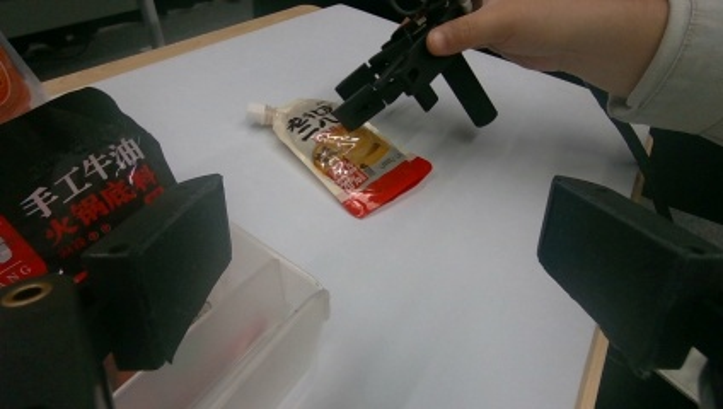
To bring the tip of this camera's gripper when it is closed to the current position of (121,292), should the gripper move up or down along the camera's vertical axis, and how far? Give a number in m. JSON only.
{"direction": "down", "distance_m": 0.020}

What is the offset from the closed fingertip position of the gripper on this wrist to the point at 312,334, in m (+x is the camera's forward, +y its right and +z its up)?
(0.058, -0.026, -0.063)

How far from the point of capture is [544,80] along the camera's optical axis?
1.671 feet

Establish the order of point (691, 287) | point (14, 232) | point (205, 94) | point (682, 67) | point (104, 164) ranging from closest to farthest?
1. point (691, 287)
2. point (14, 232)
3. point (104, 164)
4. point (682, 67)
5. point (205, 94)

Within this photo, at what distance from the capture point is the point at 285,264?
0.189m

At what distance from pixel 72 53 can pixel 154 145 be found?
6.895 feet

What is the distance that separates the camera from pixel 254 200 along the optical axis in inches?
11.60

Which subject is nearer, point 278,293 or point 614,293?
point 614,293

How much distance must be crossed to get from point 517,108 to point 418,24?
0.193m

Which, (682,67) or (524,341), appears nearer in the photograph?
(524,341)

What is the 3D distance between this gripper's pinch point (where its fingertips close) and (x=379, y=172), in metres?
0.211

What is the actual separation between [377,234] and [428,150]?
12.5 cm

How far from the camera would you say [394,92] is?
29.1 centimetres

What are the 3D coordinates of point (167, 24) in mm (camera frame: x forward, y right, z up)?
(2026, -1068, 995)

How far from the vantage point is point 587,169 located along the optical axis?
14.65 inches

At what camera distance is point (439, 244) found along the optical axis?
0.282 m

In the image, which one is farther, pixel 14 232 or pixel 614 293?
pixel 14 232

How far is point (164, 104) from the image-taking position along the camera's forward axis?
0.376 meters

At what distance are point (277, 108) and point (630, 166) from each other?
1.209 feet

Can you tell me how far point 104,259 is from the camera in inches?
2.40

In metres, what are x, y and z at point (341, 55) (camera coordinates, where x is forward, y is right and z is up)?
(0.500, -0.027, 0.203)

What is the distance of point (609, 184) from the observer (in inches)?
14.06

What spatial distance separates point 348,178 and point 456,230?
9.7 centimetres

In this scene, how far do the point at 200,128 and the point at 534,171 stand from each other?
327 mm

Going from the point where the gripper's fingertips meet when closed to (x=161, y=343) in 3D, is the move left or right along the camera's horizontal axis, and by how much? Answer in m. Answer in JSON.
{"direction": "left", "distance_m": 0.042}

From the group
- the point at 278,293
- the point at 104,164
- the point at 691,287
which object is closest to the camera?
the point at 691,287

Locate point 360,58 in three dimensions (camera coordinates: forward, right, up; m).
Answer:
(0.498, -0.001, 0.197)
